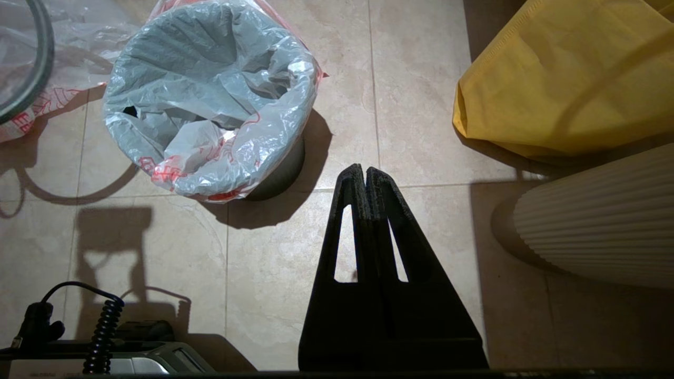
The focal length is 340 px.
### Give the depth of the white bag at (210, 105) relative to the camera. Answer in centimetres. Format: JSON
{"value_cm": 54.9}

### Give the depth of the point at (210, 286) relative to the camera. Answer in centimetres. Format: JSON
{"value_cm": 64.2}

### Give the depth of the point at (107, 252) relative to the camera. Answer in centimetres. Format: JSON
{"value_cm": 65.5}

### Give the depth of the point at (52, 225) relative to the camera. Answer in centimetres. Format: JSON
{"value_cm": 66.4}

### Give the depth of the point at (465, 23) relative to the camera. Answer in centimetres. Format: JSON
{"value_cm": 73.2}

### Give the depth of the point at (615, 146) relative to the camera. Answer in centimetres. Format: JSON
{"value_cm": 49.6}

